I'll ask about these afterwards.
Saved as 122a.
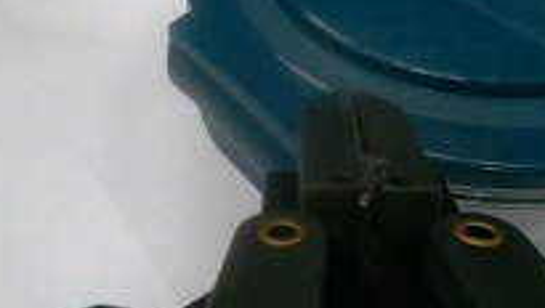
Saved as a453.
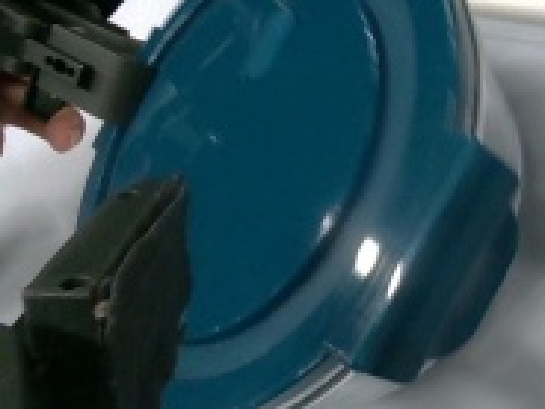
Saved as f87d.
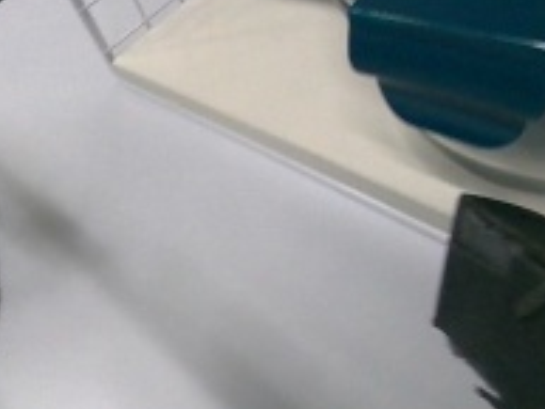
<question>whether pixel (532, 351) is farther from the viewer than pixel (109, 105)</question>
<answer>no</answer>
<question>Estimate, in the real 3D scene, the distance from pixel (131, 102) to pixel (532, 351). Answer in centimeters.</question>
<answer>25.5 centimetres</answer>
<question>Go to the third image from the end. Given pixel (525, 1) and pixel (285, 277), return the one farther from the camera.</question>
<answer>Pixel (525, 1) is more distant.</answer>
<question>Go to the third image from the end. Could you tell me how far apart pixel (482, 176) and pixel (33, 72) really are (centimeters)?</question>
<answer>About 18.4 centimetres.</answer>
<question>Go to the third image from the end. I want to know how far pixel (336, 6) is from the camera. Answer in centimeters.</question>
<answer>11.8 centimetres, roughly.</answer>
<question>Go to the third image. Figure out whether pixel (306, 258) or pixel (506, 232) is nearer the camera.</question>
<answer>Pixel (506, 232).</answer>
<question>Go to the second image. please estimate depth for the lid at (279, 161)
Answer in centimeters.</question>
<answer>Roughly 15.4 centimetres from the viewpoint.</answer>
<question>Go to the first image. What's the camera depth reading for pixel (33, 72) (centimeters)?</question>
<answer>That's 22.3 centimetres.</answer>
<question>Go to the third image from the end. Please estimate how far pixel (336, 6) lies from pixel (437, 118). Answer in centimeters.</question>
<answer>I get 3.6 centimetres.</answer>
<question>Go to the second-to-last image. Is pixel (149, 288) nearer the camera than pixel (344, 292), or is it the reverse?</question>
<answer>Pixel (149, 288), I think.</answer>
